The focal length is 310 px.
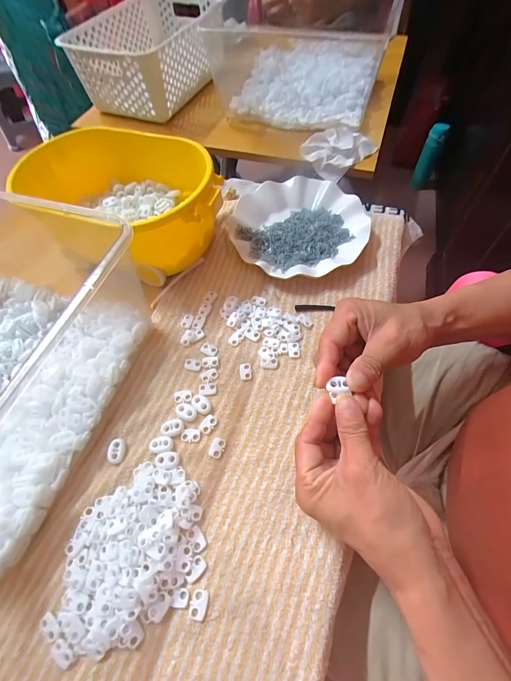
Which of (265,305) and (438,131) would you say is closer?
(265,305)

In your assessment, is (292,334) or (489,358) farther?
(489,358)

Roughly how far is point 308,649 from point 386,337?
0.787 ft

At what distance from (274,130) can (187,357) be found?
48.0cm

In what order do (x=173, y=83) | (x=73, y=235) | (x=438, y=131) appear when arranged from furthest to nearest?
(x=438, y=131) > (x=173, y=83) > (x=73, y=235)

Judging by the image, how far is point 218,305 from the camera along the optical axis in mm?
382

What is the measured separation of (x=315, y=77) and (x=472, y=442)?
699 mm

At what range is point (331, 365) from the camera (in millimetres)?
268

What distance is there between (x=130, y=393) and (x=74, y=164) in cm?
33.6

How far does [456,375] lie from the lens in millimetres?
396

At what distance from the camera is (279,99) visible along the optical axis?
23.13 inches

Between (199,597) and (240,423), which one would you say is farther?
(240,423)

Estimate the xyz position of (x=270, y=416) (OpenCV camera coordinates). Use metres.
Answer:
(0.016, 0.076, 0.316)

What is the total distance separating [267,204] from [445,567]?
446mm

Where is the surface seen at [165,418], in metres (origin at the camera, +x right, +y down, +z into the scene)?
(-0.091, 0.079, 0.320)

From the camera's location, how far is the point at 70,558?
0.263m

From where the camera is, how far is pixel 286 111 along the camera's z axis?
22.79 inches

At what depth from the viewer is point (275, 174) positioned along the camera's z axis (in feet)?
1.939

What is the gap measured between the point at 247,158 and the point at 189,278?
12.47 inches

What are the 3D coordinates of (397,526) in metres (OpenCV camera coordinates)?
(0.090, 0.117, 0.197)

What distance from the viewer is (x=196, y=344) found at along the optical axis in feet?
1.179

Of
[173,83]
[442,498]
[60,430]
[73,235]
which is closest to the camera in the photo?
[60,430]

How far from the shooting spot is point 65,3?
1.367 meters
